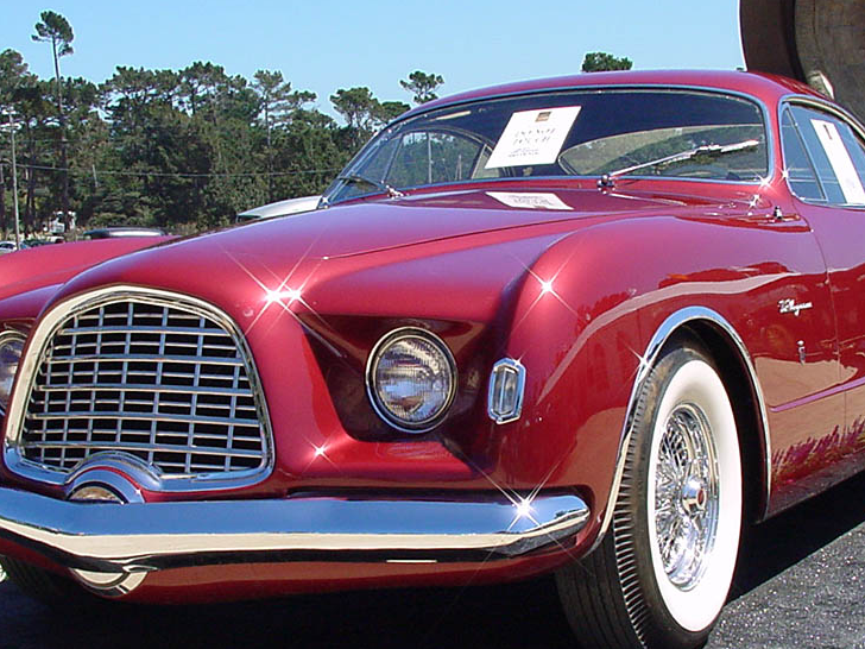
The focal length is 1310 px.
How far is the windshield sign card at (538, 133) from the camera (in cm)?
402.3
